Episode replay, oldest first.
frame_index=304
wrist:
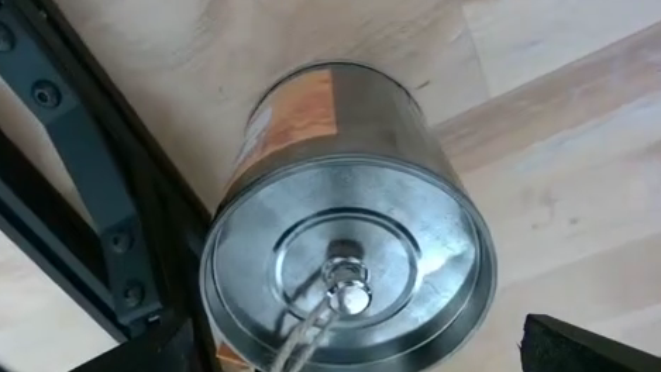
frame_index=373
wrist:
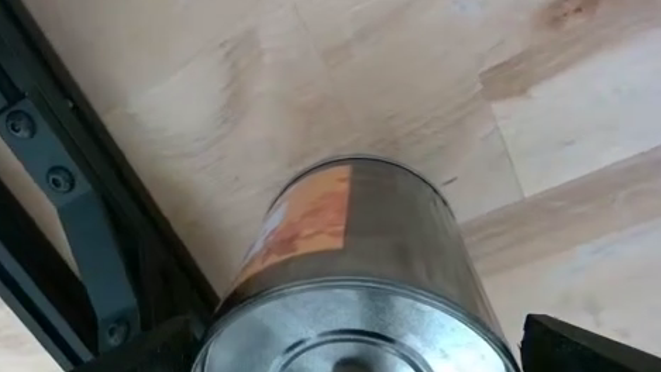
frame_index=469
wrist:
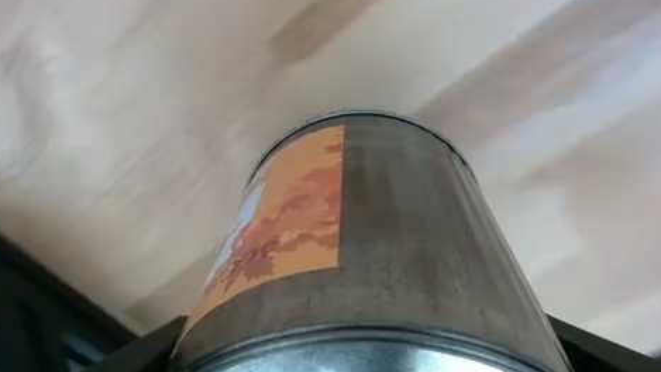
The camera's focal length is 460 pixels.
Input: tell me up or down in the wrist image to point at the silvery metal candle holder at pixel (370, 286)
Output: up
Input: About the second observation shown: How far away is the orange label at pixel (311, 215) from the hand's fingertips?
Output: 33 millimeters
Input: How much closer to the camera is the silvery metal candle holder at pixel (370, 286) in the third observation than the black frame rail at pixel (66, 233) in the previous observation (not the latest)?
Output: 86 millimeters
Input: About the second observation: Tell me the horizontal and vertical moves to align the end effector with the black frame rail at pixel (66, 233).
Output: left by 92 millimeters, up by 9 millimeters
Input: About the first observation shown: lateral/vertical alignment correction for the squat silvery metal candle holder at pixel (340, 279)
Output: left by 2 millimeters, up by 5 millimeters
